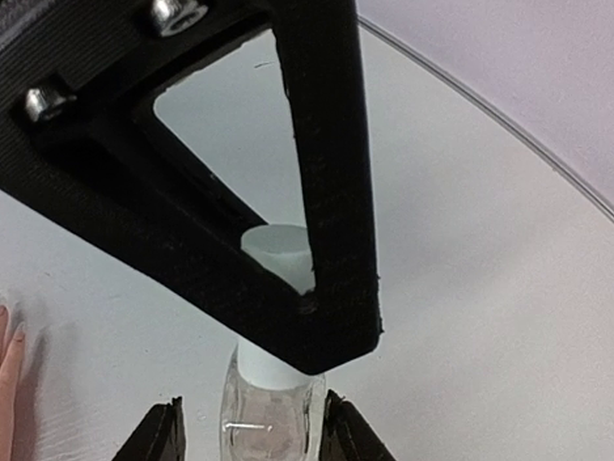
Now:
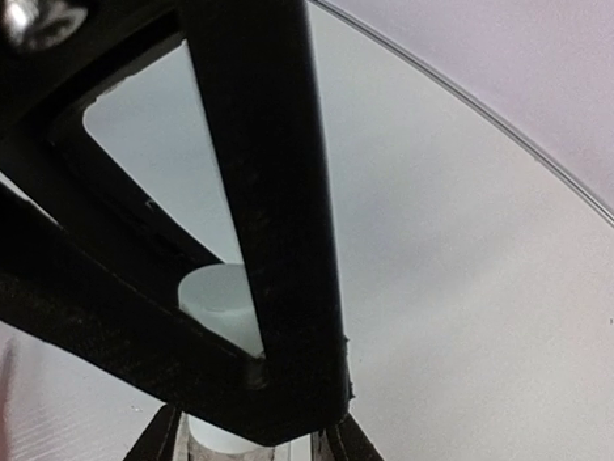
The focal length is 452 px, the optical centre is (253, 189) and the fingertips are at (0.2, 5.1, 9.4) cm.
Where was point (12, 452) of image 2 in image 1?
[41, 435]
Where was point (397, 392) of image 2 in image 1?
[413, 386]
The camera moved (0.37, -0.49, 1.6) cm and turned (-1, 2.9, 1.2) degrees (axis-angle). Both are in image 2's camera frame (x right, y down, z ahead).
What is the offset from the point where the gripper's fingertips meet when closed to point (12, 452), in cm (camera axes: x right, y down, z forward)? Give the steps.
In image 1: (41, 435)
Lens distortion: too large to triangulate
Depth by eye ≈ 22.4 cm
Right of the camera ≈ -15.2 cm
Down from the camera ≈ 16.6 cm
From the fingertips = (right, down, depth) - fingertips = (-15.2, 16.6, 22.4) - (0.2, 5.1, 9.4) = (-15.4, 11.5, 13.0) cm
Would closing now pinch that exact spot? no
